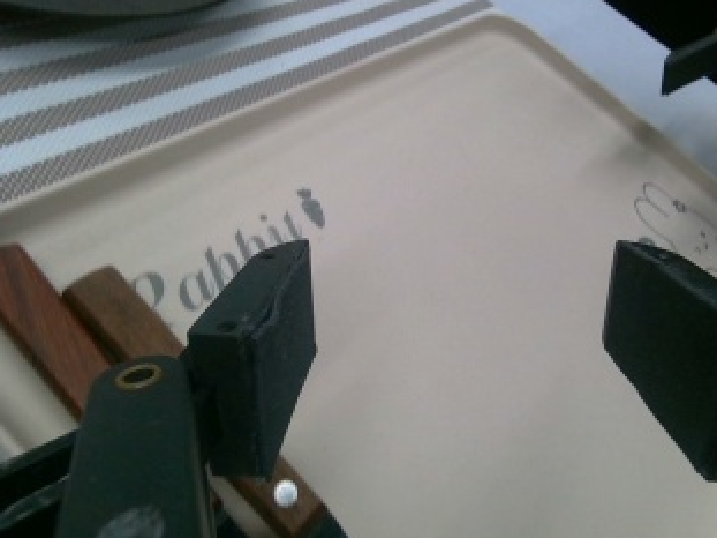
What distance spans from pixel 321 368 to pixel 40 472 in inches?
4.34

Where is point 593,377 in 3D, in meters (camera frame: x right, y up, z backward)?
(0.102, -0.047, -0.207)

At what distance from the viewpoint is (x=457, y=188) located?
248 millimetres

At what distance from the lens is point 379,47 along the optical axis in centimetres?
30.3

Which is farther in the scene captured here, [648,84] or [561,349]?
[648,84]

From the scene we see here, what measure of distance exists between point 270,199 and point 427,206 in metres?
0.07

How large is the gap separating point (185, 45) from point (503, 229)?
0.583ft

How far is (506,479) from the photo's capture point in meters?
0.17

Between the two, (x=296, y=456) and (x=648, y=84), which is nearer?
(x=296, y=456)

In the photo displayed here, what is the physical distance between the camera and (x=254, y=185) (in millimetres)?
209

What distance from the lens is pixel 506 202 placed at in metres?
0.25

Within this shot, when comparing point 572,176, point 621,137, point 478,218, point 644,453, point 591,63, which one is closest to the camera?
point 644,453

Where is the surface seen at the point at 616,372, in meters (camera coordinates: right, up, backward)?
(0.116, -0.047, -0.213)

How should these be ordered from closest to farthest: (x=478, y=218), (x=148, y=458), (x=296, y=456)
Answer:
(x=148, y=458) < (x=296, y=456) < (x=478, y=218)

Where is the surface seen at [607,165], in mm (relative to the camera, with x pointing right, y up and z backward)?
(161, 67, -308)

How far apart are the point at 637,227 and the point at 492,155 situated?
9.8 cm

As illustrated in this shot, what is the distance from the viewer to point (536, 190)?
268 millimetres

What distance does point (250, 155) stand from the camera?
0.712 ft

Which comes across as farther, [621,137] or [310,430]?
[621,137]

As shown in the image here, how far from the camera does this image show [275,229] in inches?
7.91

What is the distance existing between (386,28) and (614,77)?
204 millimetres

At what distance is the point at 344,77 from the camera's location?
256 mm

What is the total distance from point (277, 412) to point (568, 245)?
0.21 meters
